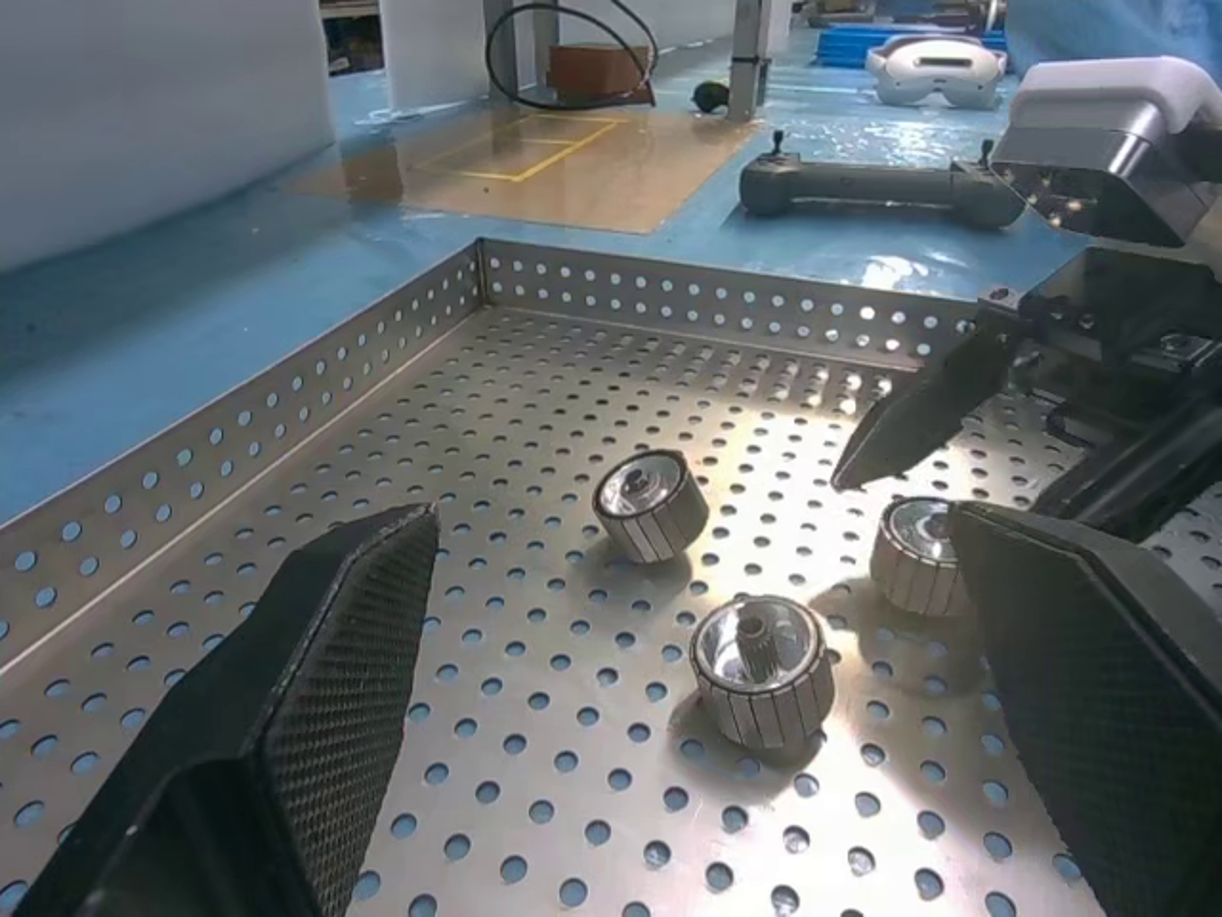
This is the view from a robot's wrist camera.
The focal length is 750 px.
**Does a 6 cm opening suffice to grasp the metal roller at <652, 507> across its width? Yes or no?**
Yes

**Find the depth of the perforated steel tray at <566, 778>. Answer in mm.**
187 mm

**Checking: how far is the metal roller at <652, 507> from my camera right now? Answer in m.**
0.237 m

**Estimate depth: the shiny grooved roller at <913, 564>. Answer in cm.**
21.8 cm

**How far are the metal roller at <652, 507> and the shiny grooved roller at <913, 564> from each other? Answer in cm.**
8.0 cm

